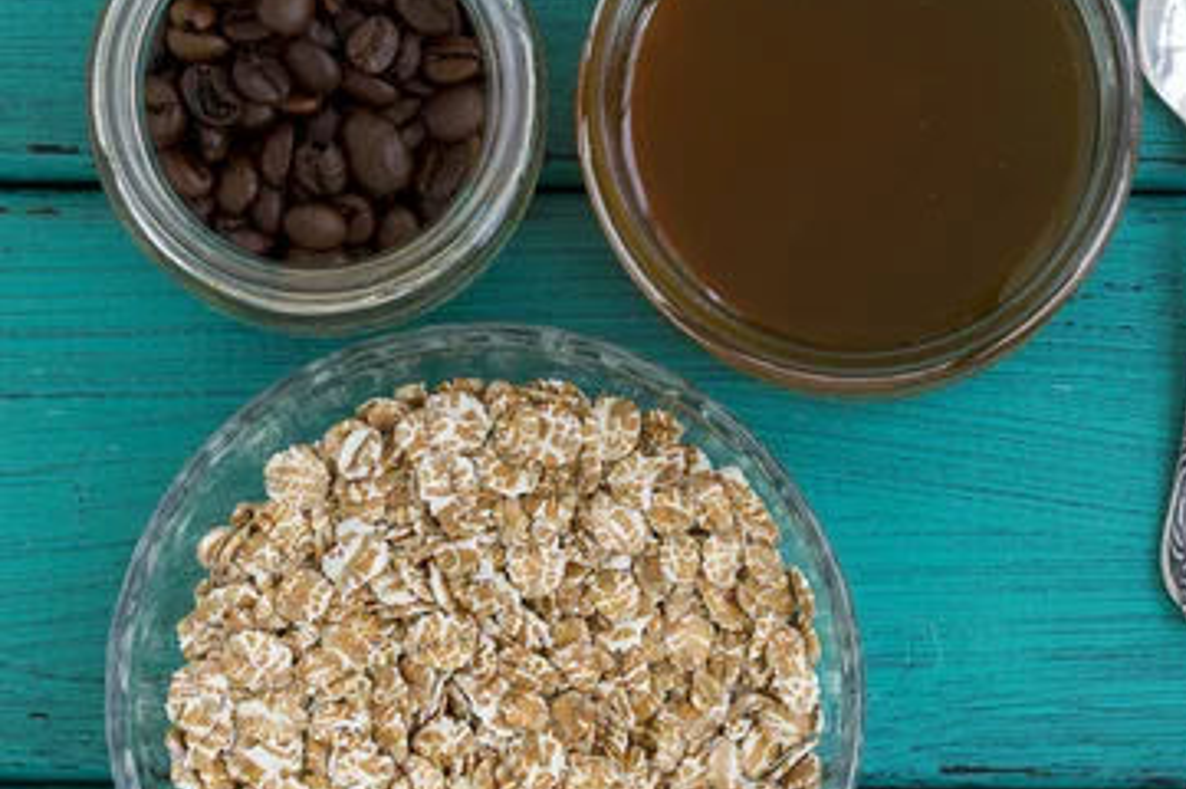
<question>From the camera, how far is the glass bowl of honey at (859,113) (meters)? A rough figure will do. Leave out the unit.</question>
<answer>0.59</answer>
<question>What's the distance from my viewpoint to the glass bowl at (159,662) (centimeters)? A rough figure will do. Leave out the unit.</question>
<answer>61</answer>
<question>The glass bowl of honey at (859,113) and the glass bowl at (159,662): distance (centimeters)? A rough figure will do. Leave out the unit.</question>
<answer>17</answer>
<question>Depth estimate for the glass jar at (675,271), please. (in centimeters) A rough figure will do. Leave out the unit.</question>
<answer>60</answer>
